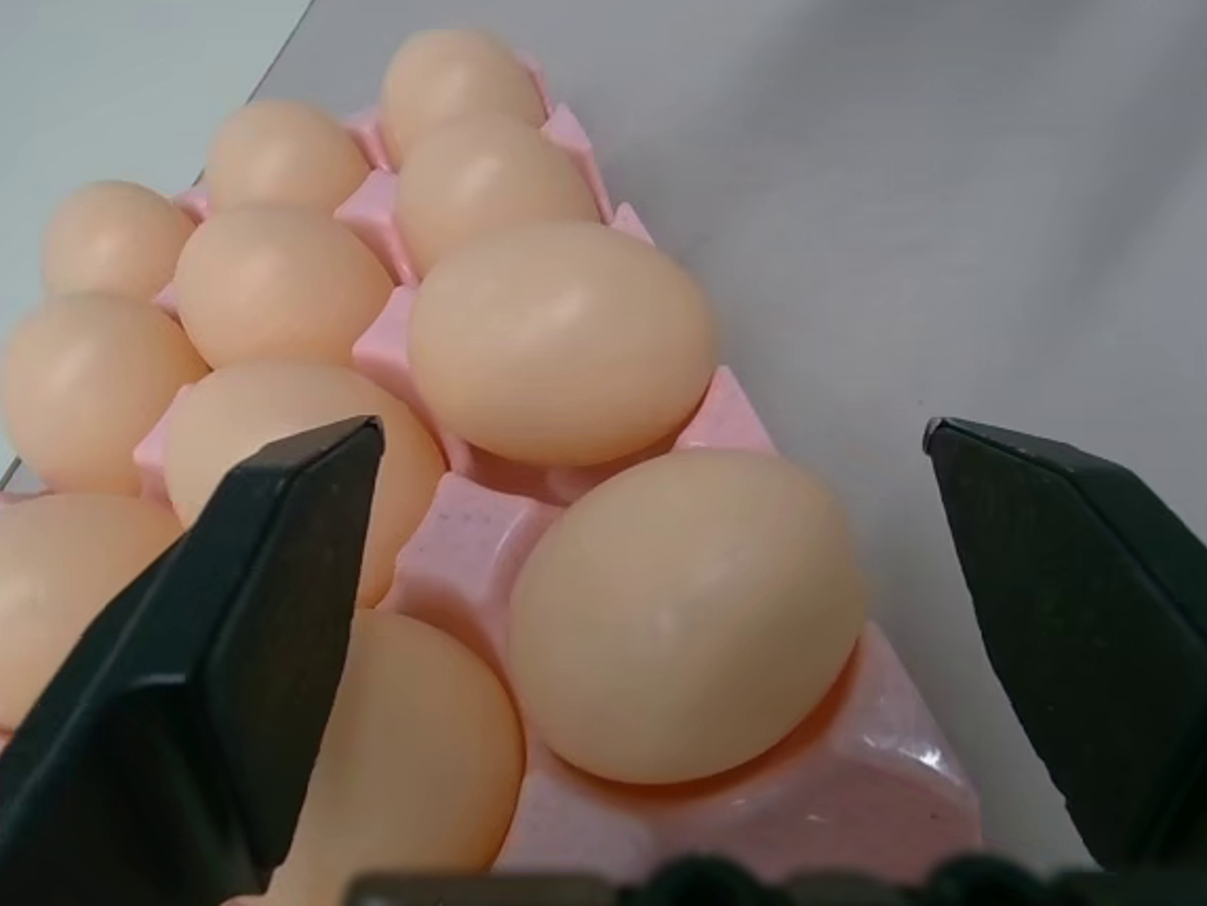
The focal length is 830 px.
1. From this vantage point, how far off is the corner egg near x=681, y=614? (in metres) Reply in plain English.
The distance between the lens and the corner egg near x=681, y=614 is 0.088 metres.
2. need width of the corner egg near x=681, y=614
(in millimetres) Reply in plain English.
The physical width of the corner egg near x=681, y=614 comes out to 44 millimetres.
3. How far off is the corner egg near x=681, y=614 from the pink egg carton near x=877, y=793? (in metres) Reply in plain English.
The 3D distance between the pink egg carton near x=877, y=793 and the corner egg near x=681, y=614 comes to 0.031 metres.
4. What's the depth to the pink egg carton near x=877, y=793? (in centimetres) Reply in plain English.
In camera coordinates, the pink egg carton near x=877, y=793 has a depth of 9.2 centimetres.
